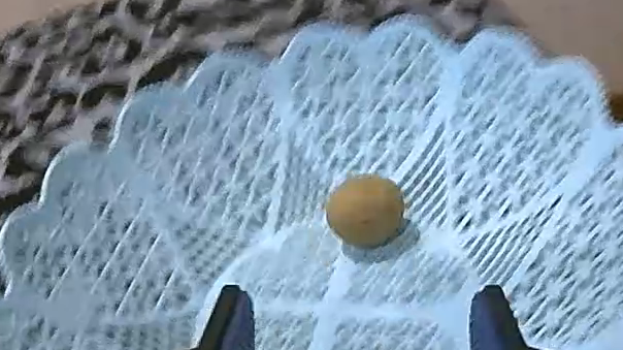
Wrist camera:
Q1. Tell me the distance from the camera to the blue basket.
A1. The depth at the blue basket is 23.8 cm.

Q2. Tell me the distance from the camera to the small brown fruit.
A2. The depth at the small brown fruit is 22.7 cm.

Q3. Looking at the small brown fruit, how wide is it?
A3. The small brown fruit is approximately 2.9 cm in width.

